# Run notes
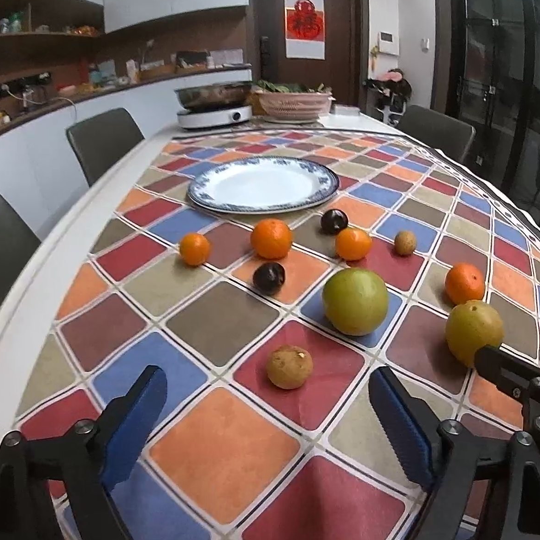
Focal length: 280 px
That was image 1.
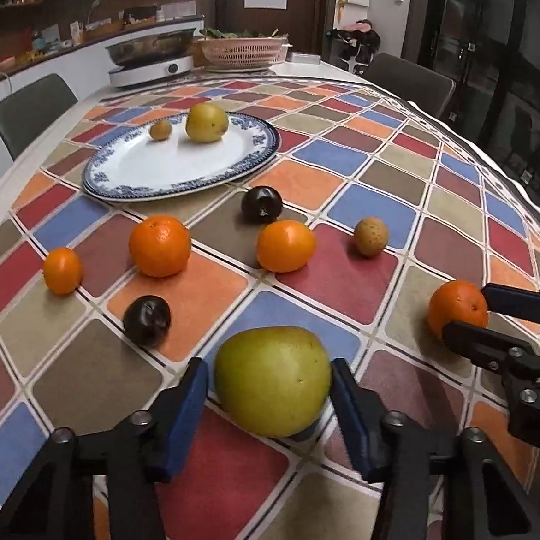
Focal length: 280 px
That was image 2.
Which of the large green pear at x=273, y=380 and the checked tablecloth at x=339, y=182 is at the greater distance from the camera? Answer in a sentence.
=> Depth comparison of the large green pear at x=273, y=380 and the checked tablecloth at x=339, y=182: the farther is the checked tablecloth.
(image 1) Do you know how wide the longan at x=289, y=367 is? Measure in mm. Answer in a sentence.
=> The breadth of the longan at x=289, y=367 is about 28 millimeters.
